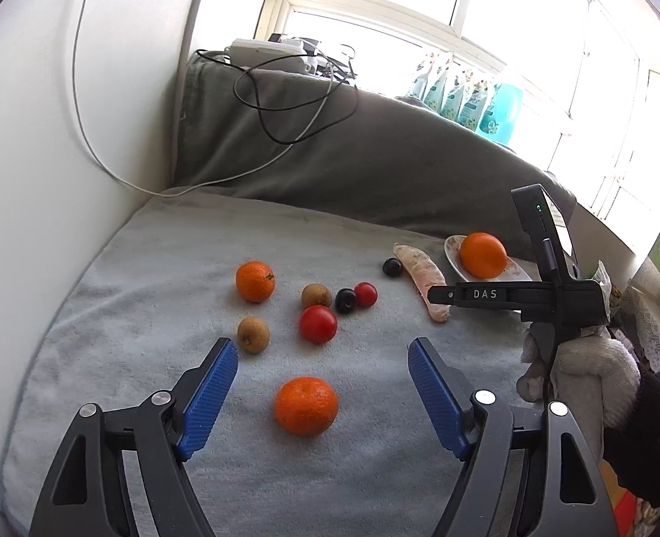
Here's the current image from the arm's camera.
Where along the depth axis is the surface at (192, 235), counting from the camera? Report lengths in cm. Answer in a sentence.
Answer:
The camera is separated from the surface at (192, 235) by 29.3 cm.
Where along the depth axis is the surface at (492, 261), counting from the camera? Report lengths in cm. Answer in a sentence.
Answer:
The camera is separated from the surface at (492, 261) by 34.8 cm.
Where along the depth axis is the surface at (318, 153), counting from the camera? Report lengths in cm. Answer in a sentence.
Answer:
The camera is separated from the surface at (318, 153) by 39.0 cm.
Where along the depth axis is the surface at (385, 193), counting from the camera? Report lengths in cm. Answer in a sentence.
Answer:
The camera is separated from the surface at (385, 193) by 43.7 cm.
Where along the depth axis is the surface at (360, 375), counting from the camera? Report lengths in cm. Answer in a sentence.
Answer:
The camera is separated from the surface at (360, 375) by 20.9 cm.
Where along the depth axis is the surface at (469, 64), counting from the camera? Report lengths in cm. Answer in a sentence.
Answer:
The camera is separated from the surface at (469, 64) by 84.5 cm.
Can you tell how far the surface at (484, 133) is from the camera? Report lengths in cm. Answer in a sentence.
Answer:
From where the picture was taken, the surface at (484, 133) is about 69.4 cm away.
